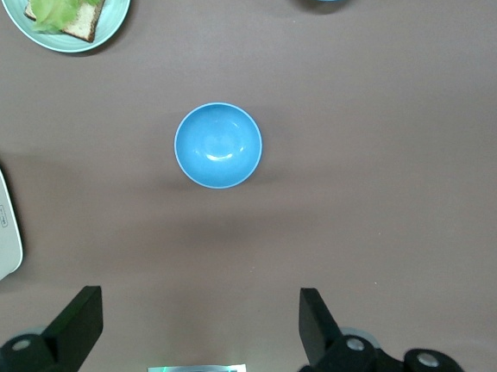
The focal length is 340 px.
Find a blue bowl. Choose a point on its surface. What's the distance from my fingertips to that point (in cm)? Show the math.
Where the fingertips would meet: at (202, 295), depth ≈ 16.4 cm
Blue bowl: at (217, 139), depth ≈ 54.7 cm
Forward = object depth - fingertip depth = 54.7 - 16.4 = 38.3 cm
Right of the fingertips ≈ 0.1 cm
Down from the fingertips ≈ -11.1 cm
Total distance = √(forward² + right² + down²) = √(38.3² + 0.1² + (-11.1)²) = 39.9 cm
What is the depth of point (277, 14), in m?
0.523
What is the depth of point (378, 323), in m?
0.634
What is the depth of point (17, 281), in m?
0.622
